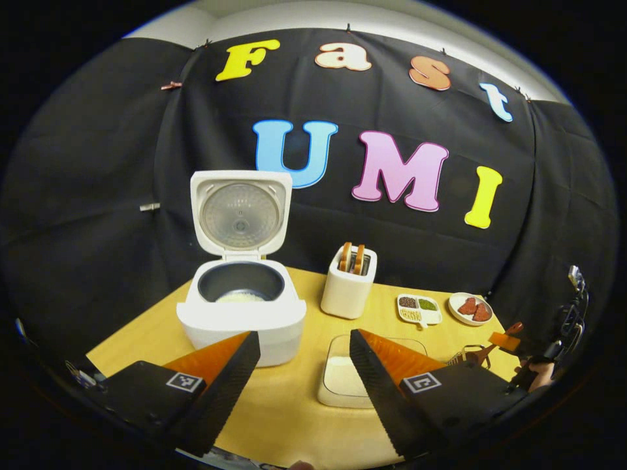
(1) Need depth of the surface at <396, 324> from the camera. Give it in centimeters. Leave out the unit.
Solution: 55.5
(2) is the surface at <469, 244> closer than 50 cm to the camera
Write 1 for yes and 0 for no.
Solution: 0
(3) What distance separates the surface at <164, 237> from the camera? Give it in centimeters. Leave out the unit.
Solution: 84.6
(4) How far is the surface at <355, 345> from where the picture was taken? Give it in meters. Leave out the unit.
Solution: 0.129
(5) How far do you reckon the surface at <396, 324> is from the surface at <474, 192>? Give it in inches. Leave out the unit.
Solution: 26.7
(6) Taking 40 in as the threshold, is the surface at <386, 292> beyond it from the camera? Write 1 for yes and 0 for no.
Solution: 0
